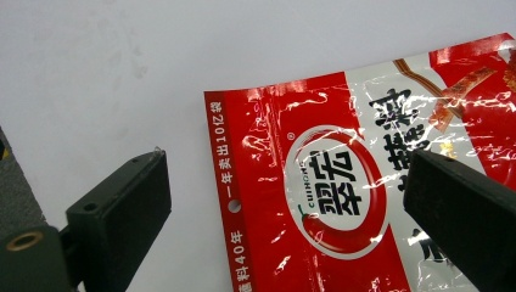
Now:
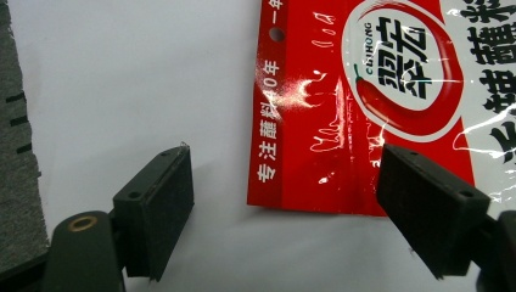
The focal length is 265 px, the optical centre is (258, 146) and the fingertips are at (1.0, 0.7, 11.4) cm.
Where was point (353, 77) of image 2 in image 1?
[299, 217]
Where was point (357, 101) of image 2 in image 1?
[305, 237]
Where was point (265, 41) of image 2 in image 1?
[227, 215]
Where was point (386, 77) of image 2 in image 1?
[325, 205]
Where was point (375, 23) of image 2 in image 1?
[308, 160]
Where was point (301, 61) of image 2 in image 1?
[257, 220]
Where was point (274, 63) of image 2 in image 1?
[238, 232]
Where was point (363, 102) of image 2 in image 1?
[310, 236]
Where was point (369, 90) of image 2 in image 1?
[313, 225]
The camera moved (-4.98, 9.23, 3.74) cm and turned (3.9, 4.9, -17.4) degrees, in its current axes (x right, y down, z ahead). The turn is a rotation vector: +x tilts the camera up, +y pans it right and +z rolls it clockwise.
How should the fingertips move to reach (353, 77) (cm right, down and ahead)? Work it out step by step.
In image 1: (299, 217)
Lens distortion: small
With the camera's turn undone = (299, 217) rotated by (-3.9, -4.9, 17.4) degrees = (251, 242)
Parallax in y = 242 - 77 = 165 px
Pixels from centre = 242 - 146 = 96 px
Depth = (focal length × move down - pixels from centre × move ahead) / parallax = (265 × 9.23 - 96 × 3.74) / 165 = (2445.95 - 359.04) / 165 = 2086.91 / 165 = 12.6 cm
Right of the camera = (x - centre x) × depth / focal length = (353 - 258) × 12.6 / 265 = 4.5 cm
Down from the camera = (y - centre y) × depth / focal length = (77 - 146) × 12.6 / 265 = -3.3 cm
From the fingertips = (right, down, depth) - fingertips = (4.5, -3.3, 12.6) - (1.0, 0.7, 11.4) = (3.5, -4.0, 1.2) cm
If I closed now, would that point be between the fingertips? no
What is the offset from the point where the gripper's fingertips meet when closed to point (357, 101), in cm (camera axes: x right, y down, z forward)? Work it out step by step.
In image 1: (305, 237)
Lens distortion: small
With the camera's turn undone = (305, 237) rotated by (-3.9, -4.9, 17.4) degrees = (251, 263)
Parallax in y = 263 - 101 = 162 px
Pixels from centre = 263 - 146 = 117 px
Depth = (focal length × move down - pixels from centre × move ahead) / parallax = (265 × 9.23 - 117 × 3.74) / 162 = (2445.95 - 437.58) / 162 = 2008.37 / 162 = 12.4 cm
Right of the camera = (x - centre x) × depth / focal length = (357 - 258) × 12.4 / 265 = 4.6 cm
Down from the camera = (y - centre y) × depth / focal length = (101 - 146) × 12.4 / 265 = -2.1 cm
From the fingertips = (right, down, depth) - fingertips = (4.6, -2.1, 12.4) - (1.0, 0.7, 11.4) = (3.6, -2.8, 1.0) cm
If I closed now, would that point be between the fingertips? no
